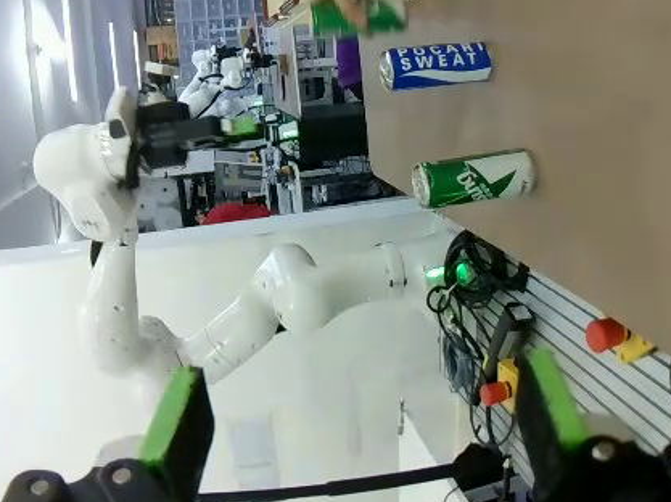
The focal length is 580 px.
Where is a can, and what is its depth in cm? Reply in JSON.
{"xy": [502, 174], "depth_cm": 61.9}
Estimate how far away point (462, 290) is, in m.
1.053
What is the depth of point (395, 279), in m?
1.111
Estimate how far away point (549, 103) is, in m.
0.583
